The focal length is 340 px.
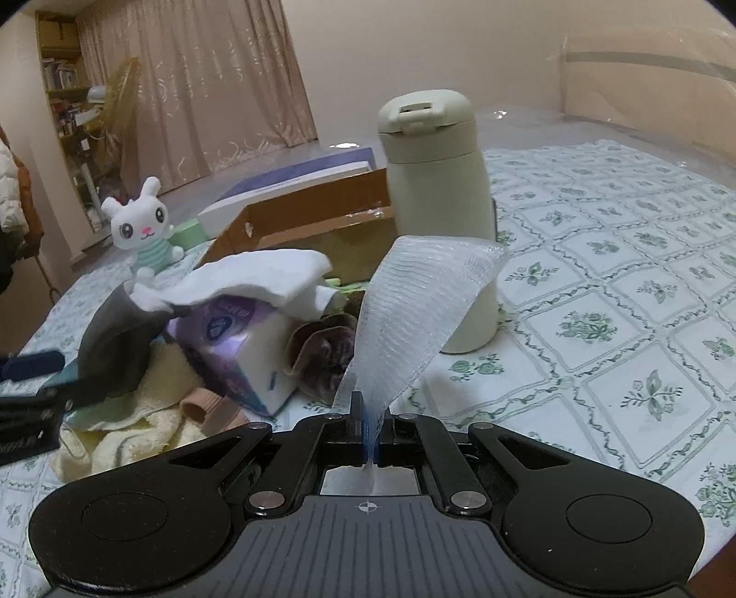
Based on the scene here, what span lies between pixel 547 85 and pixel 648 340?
1.67 metres

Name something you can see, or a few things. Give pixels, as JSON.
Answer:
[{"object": "white mesh cloth", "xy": [413, 313]}, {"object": "beige band", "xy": [207, 406]}]

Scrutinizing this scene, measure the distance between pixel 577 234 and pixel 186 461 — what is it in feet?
1.35

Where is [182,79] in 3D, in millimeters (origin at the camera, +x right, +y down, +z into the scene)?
(-1157, -1510, 1545)

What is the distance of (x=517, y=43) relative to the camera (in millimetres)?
1087

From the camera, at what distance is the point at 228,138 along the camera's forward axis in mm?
1833

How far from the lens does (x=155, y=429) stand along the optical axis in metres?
0.20

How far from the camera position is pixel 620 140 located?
2.446ft

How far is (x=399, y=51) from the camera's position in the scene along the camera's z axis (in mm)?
1105

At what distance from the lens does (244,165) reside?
170.1 cm

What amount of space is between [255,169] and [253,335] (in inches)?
57.60

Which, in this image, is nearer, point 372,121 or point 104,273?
point 104,273

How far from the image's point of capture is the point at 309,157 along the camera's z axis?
1.22m

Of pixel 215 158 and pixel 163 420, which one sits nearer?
pixel 163 420

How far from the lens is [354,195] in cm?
51.2

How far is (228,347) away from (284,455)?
157 mm

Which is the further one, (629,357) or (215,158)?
(215,158)

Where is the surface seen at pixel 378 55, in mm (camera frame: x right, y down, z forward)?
(50, -1078, 1109)
